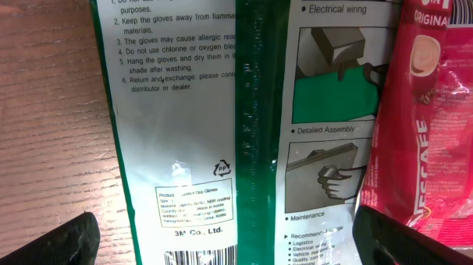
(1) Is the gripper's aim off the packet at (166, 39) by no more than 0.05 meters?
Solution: no
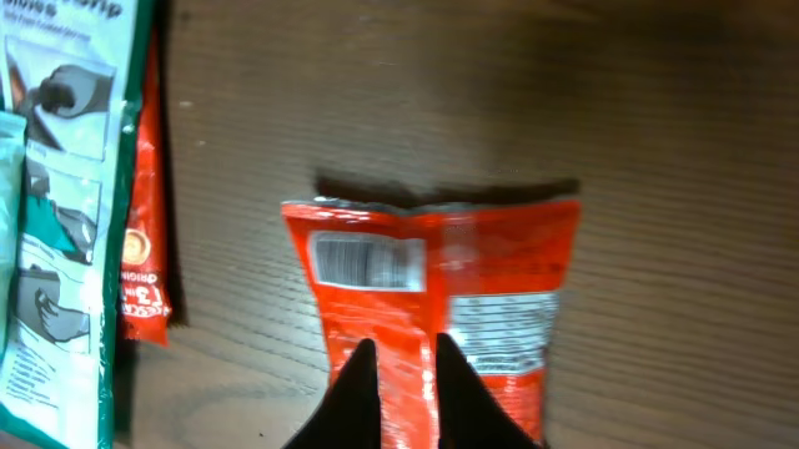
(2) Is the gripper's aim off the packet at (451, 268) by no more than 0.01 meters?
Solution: no
